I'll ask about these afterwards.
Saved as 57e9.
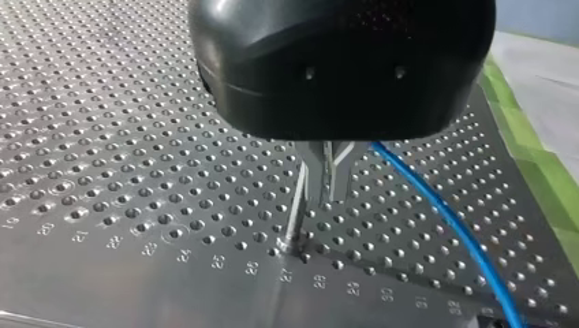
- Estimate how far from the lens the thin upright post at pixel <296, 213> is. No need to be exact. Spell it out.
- Twenty-four centimetres
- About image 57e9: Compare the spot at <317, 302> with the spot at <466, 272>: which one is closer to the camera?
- The spot at <317, 302>
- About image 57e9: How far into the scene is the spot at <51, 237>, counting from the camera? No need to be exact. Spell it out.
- Twenty-three centimetres
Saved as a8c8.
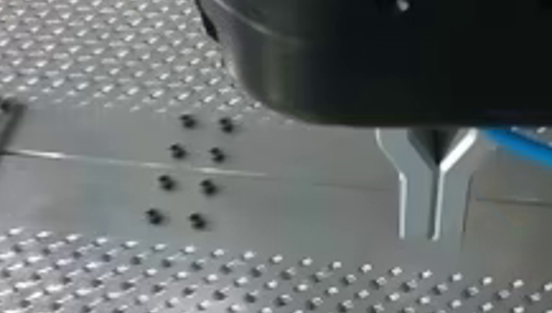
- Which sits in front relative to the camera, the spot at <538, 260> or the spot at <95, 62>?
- The spot at <538, 260>
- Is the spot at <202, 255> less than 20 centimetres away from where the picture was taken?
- No
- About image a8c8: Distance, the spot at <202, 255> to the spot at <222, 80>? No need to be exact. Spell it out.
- Seventeen centimetres
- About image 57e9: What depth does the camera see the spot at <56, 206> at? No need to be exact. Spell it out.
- Twenty-five centimetres
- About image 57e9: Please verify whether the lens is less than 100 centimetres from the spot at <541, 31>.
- Yes
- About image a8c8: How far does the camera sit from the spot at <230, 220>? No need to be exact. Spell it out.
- Fifty-four centimetres
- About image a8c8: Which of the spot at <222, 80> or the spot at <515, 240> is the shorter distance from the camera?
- The spot at <515, 240>
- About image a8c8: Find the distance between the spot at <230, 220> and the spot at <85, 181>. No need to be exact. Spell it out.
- Eleven centimetres
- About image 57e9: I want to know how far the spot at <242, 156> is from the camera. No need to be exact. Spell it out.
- Thirty-two centimetres
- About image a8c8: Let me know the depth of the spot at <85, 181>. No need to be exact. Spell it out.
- Fifty-eight centimetres
